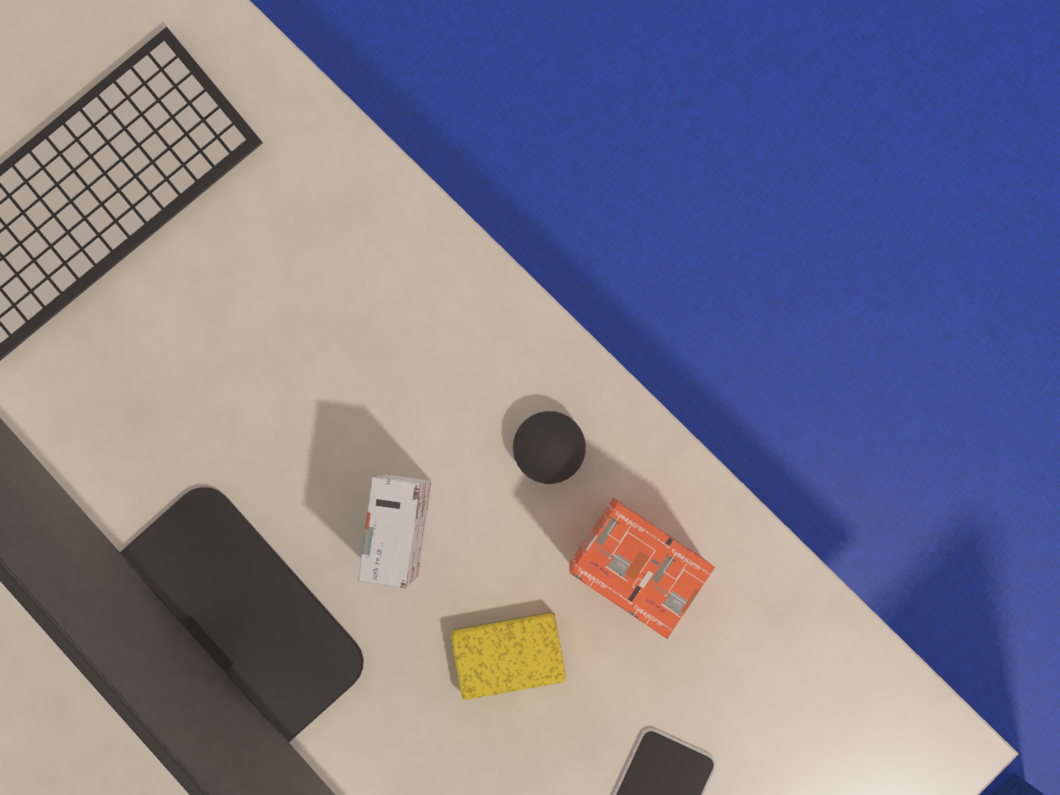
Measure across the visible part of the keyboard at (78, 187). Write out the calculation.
Actual span ≈ 13.1 cm
Edges: (35, 135), (131, 251)
Span in the image = sqrt((131 - 35)^2 + (251 - 135)^2) = 151 px
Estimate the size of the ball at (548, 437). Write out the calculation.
Actual span ≈ 6.1 cm
Edges: (548, 411), (548, 483)
Span in the image = 483 - 411 = 72 px
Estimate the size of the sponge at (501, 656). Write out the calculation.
Actual span ≈ 9.0 cm
Edges: (455, 665), (560, 646)
Span in the image = sqrt((560 - 455)^2 + (665 - 646)^2) = 107 px
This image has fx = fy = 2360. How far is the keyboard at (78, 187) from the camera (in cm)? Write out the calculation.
Distance = focal length * actual span / span in the image = 2360 * 13.1 / 151 = 204.7 cm
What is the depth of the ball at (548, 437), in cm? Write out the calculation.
Distance = focal length * actual span / span in the image = 2360 * 6.1 / 72 = 199.9 cm
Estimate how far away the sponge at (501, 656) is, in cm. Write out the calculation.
Distance = focal length * actual span / span in the image = 2360 * 9.0 / 107 = 198.5 cm
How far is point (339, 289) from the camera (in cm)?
205.1
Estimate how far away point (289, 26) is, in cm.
273.7
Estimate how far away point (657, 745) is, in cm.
203.0
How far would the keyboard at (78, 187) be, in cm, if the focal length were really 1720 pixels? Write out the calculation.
Distance = focal length * actual span / span in the image = 1720 * 13.1 / 151 = 149.2 cm
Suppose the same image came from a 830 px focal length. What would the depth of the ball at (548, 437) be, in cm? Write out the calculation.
Distance = focal length * actual span / span in the image = 830 * 6.1 / 72 = 70.3 cm
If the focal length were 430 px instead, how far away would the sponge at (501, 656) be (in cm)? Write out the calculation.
Distance = focal length * actual span / span in the image = 430 * 9.0 / 107 = 36.2 cm
